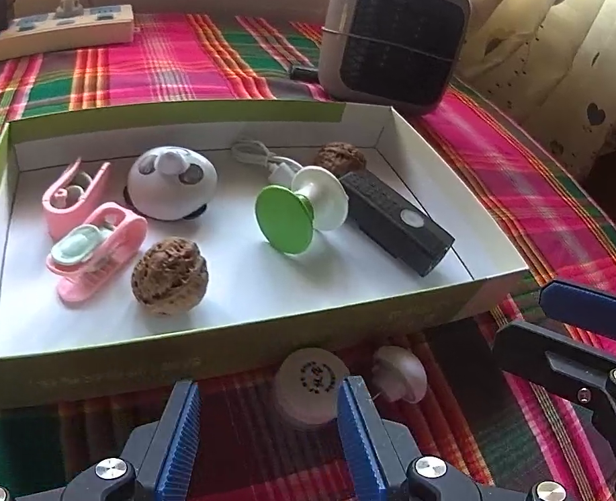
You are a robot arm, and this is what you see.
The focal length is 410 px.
Prompt: Figure out whether the small white round jar at pixel x=310, y=380 or the black remote at pixel x=398, y=223 is nearer the camera.
A: the black remote
B: the small white round jar
Response: B

Prompt: Camera distance of the grey fan heater at pixel x=393, y=30?
A: 6.1 cm
B: 29.0 cm
C: 13.3 cm
D: 63.4 cm
Response: B

Prompt: Work out how far the power strip at pixel x=25, y=34 is from the camera's viewpoint.
A: 8.0 cm
B: 55.1 cm
C: 29.0 cm
D: 15.3 cm
Response: C

Prompt: What's the spatial distance between the small white round jar at pixel x=310, y=380 and the white cap at pixel x=398, y=372?
A: 3.3 cm
B: 0.4 cm
C: 1.6 cm
D: 0.8 cm
Response: A

Prompt: How distant is the white round gadget at pixel x=171, y=179 from the grey fan heater at pixel x=393, y=30?
A: 44.1 cm
B: 31.1 cm
C: 21.9 cm
Response: C

Prompt: How far are the shallow green-and-white box at pixel x=200, y=360 and the power strip at pixel x=25, y=34 from each other?
A: 37.4 cm
B: 76.7 cm
Response: A

Prompt: Which is the far one, the shallow green-and-white box at pixel x=200, y=360 or the point at x=576, y=235?
A: the point at x=576, y=235
B: the shallow green-and-white box at pixel x=200, y=360
Response: A

